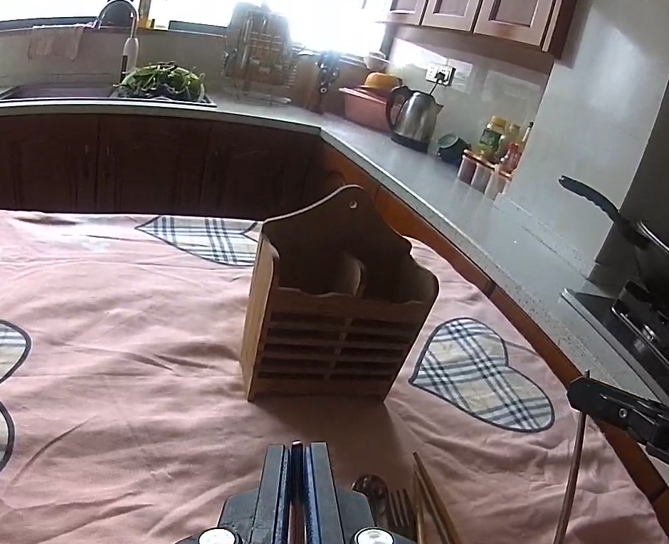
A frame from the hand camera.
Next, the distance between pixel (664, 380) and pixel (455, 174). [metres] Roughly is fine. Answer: 0.98 m.
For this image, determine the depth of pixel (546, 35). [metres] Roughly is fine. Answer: 0.91 m.
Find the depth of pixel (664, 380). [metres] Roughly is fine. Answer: 0.55 m.
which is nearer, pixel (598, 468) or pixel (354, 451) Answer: Pixel (354, 451).
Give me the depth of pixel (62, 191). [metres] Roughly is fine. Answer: 1.21 m.
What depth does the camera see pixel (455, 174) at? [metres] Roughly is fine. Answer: 1.39 m.
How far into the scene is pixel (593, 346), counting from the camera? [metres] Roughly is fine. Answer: 0.57 m.
